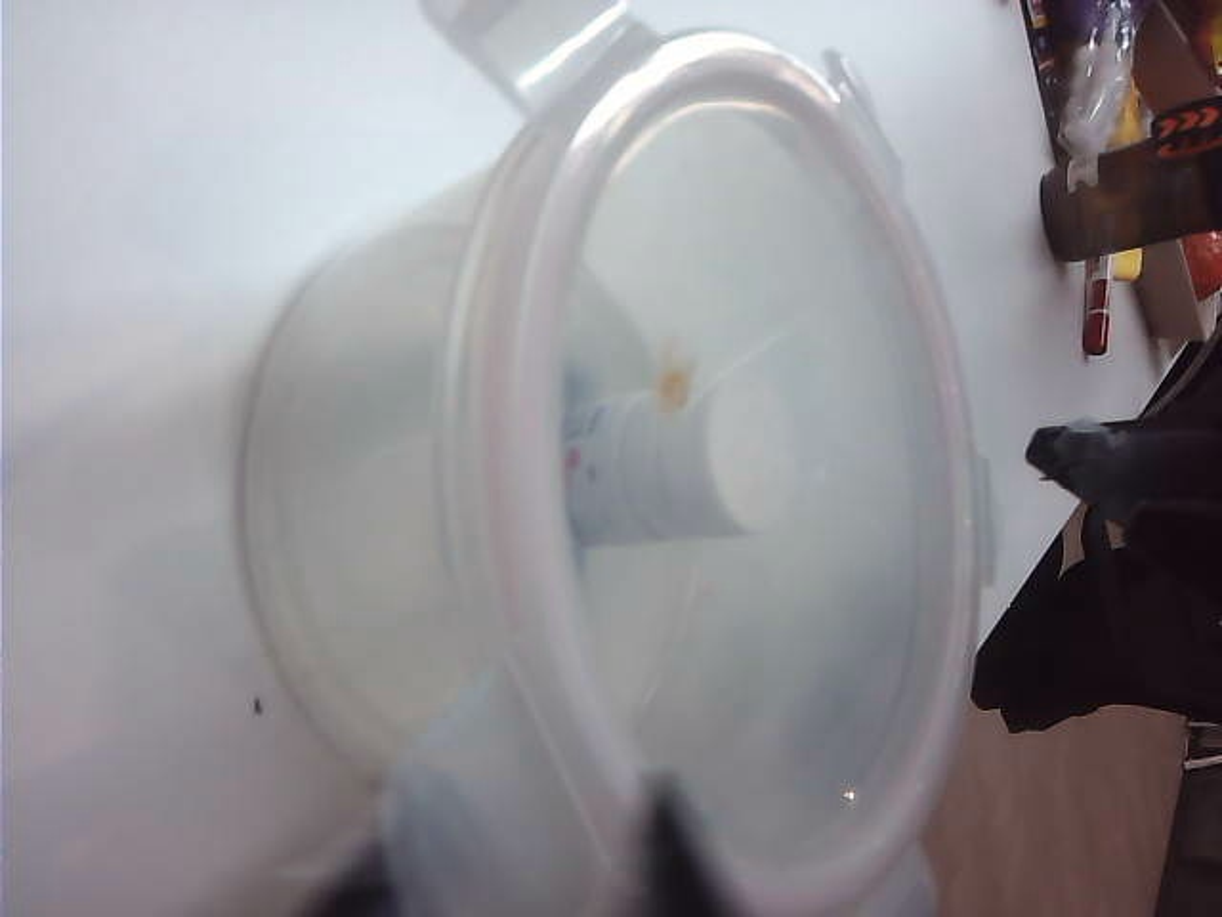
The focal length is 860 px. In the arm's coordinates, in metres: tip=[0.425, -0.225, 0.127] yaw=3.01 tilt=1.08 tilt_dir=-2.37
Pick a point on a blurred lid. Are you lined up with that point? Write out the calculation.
Blurred lid: at (501, 537)
Where the gripper would land, going straight down: (192, 757)
Error right in the image ≈ -0.002 m
Error up in the image ≈ 0.030 m
Image right, in the arm's axes = (cos(yaw), sin(yaw)) = (cos(3.01), sin(3.01)) = (-0.991, 0.131)
Image up, in the arm's axes = (-sin(yaw), cos(yaw)) = (-0.131, -0.991)
Move = error right × image right + error up × image up = -0.002 × (-0.991, 0.131) + 0.030 × (-0.131, -0.991) = (-0.002, -0.030) m
New position = tip + move = (0.425, -0.225) + (-0.002, -0.030) = (0.423, -0.255) m
Length of the move = √((-0.002)² + (-0.030)²) = 0.030 m
Lined up (within 0.02 m)? 0.030 ≥ 0.02, so no
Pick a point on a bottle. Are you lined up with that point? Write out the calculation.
Bottle: at (659, 480)
Where the gripper would land, going straight down: (192, 757)
Error right in the image ≈ 0.060 m
Error up in the image ≈ 0.053 m
Image right, in the arm's axes = (cos(yaw), sin(yaw)) = (cos(3.01), sin(3.01)) = (-0.991, 0.131)
Image up, in the arm's axes = (-sin(yaw), cos(yaw)) = (-0.131, -0.991)
Move = error right × image right + error up × image up = 0.060 × (-0.991, 0.131) + 0.053 × (-0.131, -0.991) = (-0.066, -0.045) m
New position = tip + move = (0.425, -0.225) + (-0.066, -0.045) = (0.359, -0.270) m
Length of the move = √((-0.066)² + (-0.045)²) = 0.080 m
Lined up (within 0.02 m)? 0.080 ≥ 0.02, so no
